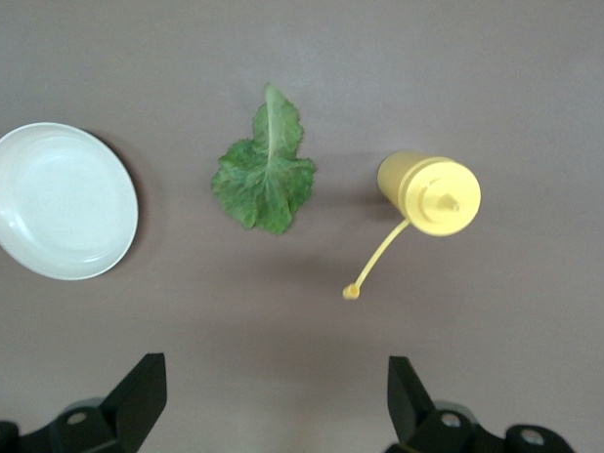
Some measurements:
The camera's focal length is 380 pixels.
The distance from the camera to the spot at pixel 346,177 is 469mm.
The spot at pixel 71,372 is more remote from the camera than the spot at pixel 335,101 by 107mm.
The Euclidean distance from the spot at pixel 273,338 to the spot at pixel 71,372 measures 307mm.
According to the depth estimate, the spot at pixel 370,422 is 551mm from the camera.
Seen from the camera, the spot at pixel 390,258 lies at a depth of 489mm.
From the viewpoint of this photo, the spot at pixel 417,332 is 513mm away.
